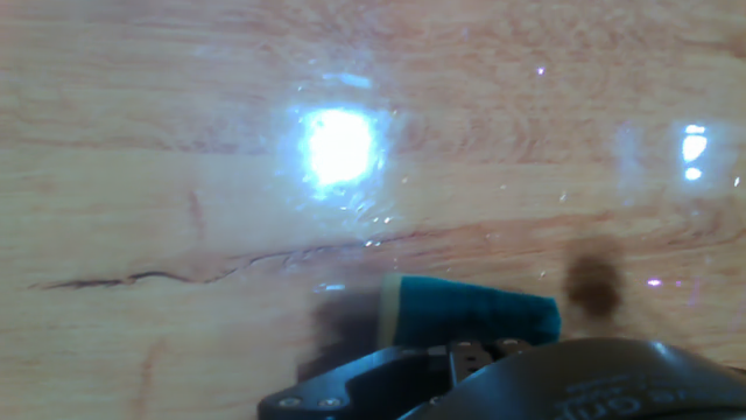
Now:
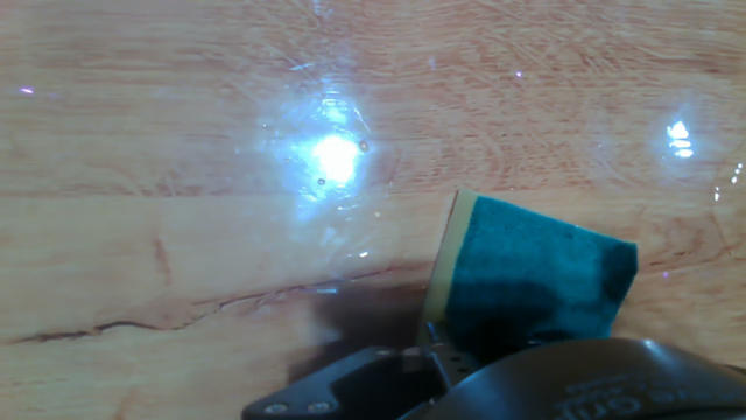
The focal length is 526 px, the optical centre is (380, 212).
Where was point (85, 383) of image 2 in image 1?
[118, 328]
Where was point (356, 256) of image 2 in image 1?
[381, 220]
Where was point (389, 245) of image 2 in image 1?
[415, 211]
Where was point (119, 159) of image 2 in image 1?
[159, 114]
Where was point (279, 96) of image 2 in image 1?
[314, 60]
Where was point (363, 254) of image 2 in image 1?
[388, 219]
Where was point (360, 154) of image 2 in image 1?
[391, 121]
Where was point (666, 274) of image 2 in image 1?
[683, 253]
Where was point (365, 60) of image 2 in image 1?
[400, 29]
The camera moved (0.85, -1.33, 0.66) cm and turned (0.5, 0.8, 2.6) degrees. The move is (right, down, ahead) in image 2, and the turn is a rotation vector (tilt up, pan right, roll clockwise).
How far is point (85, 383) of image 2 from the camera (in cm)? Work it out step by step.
Match in image 1: (118, 328)
Lens distortion: small
Without the rotation = (118, 328) rotated by (-0.5, -0.8, -2.6) degrees = (114, 346)
Parallax in y = 346 − 383 = -37 px
Pixels from centre = 346 − 212 = 134 px
Depth = (focal length × move down − pixels from centre × move ahead) ÷ parallax = (526 × (-1.33) − 134 × 0.66) ÷ (-37) = (-699.58 − 88.44) ÷ (-37) = -788.02 ÷ (-37) = 21.3 cm
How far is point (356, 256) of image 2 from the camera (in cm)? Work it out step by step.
Match in image 1: (381, 220)
Lens distortion: small
Without the rotation = (381, 220) rotated by (-0.5, -0.8, -2.6) degrees = (374, 225)
Parallax in y = 225 − 256 = -31 px
Pixels from centre = 225 − 212 = 13 px
Depth = (focal length × move down − pixels from centre × move ahead) ÷ parallax = (526 × (-1.33) − 13 × 0.66) ÷ (-31) = (-699.58 − 8.58) ÷ (-31) = -708.16 ÷ (-31) = 22.8 cm
